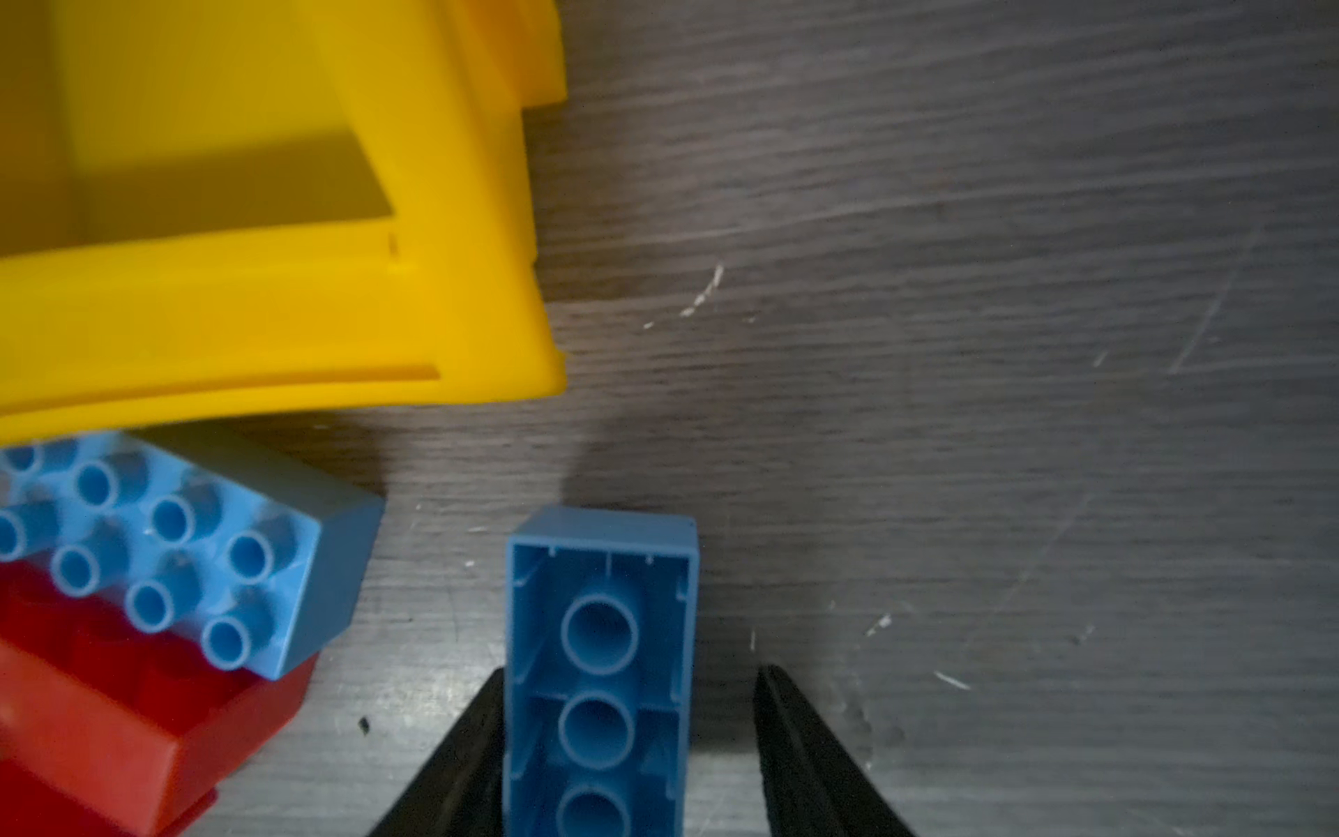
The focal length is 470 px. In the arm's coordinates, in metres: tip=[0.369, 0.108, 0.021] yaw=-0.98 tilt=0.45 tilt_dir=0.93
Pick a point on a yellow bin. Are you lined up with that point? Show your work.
Yellow bin: pixel (174, 196)
Where the gripper would land: (642, 670)
Offset right in the image ≈ -0.097 m
Offset up in the image ≈ 0.095 m
Image right, in the arm's axes = (cos(yaw), sin(yaw)) = (cos(-0.98), sin(-0.98)) = (0.557, -0.830)
Image up, in the arm's axes = (-sin(yaw), cos(yaw)) = (0.830, 0.557)
Move = offset right * image right + offset up * image up = -0.097 * (0.557, -0.830) + 0.095 * (0.830, 0.557) = (0.025, 0.133) m
Target = tip + move = (0.369, 0.108) + (0.025, 0.133) = (0.394, 0.241) m
Distance to move = sqrt(0.025^2 + 0.133^2) = 0.135 m
Lined up (within 0.02 m)? 0.135 >= 0.02, so no
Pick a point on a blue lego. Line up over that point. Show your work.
Blue lego: pixel (174, 521)
Where the gripper would land: (642, 670)
Offset right in the image ≈ -0.087 m
Offset up in the image ≈ 0.033 m
Image right, in the arm's axes = (cos(yaw), sin(yaw)) = (cos(-0.98), sin(-0.98)) = (0.557, -0.830)
Image up, in the arm's axes = (-sin(yaw), cos(yaw)) = (0.830, 0.557)
Move = offset right * image right + offset up * image up = -0.087 * (0.557, -0.830) + 0.033 * (0.830, 0.557) = (-0.021, 0.091) m
Target = tip + move = (0.369, 0.108) + (-0.021, 0.091) = (0.348, 0.199) m
Distance to move = sqrt((-0.021)^2 + 0.091^2) = 0.093 m
Lined up before the move (within 0.02 m)? 0.093 >= 0.02, so no
